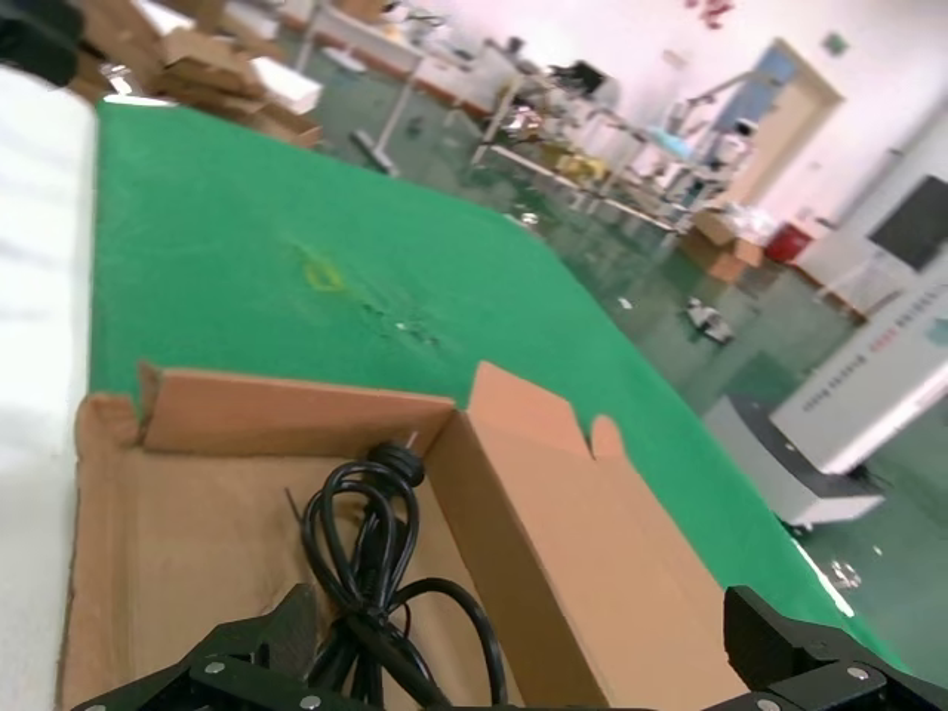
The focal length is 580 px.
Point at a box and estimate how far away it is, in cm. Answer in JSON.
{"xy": [713, 245], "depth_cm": 503.2}
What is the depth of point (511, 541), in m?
0.324
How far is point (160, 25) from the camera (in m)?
1.406
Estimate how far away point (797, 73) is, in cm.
520.4
